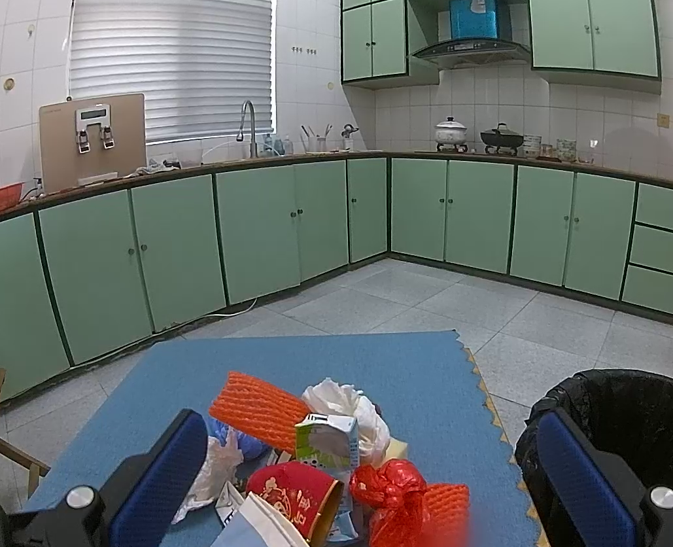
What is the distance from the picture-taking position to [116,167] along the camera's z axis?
5.453 ft

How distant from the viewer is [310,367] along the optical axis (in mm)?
597

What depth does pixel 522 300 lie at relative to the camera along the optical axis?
209.6 cm

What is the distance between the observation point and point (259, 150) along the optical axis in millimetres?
2583

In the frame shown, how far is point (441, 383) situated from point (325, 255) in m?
1.999

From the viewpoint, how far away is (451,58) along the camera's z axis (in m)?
2.467

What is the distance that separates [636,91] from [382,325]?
225.2 centimetres

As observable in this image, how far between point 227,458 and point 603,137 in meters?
2.797

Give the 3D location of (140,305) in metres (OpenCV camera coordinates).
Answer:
(-0.904, 0.131, 1.689)

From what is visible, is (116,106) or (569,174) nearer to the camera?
(116,106)

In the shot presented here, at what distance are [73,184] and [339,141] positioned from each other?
2.092 meters

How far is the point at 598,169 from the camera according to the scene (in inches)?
70.83

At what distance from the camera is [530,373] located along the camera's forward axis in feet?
4.582

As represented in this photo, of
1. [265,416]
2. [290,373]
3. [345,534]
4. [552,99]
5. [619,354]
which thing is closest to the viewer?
[345,534]

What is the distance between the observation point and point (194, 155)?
5.942 ft

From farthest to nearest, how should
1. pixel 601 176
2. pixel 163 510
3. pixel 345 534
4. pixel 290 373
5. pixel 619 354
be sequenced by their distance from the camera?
pixel 601 176 > pixel 619 354 > pixel 290 373 > pixel 345 534 > pixel 163 510

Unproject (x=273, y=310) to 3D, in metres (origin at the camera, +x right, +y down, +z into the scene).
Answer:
(-0.339, 0.195, 2.139)

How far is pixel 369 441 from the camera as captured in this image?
344mm

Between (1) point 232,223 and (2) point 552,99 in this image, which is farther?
(2) point 552,99

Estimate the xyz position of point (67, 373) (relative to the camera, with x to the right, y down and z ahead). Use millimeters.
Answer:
(-1224, 418, 1468)

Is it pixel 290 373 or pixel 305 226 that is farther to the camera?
pixel 305 226

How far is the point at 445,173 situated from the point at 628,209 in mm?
1194

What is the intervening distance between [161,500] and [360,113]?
3.475 meters
